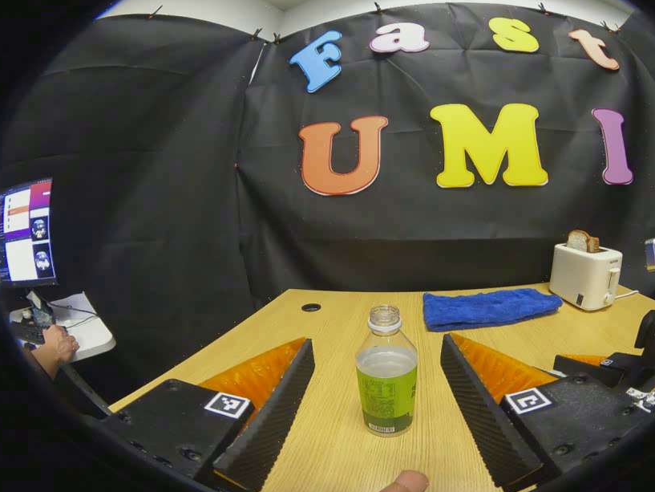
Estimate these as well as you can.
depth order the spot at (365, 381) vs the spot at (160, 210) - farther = spot at (160, 210)
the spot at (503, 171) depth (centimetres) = 50.6
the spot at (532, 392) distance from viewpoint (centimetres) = 5.5
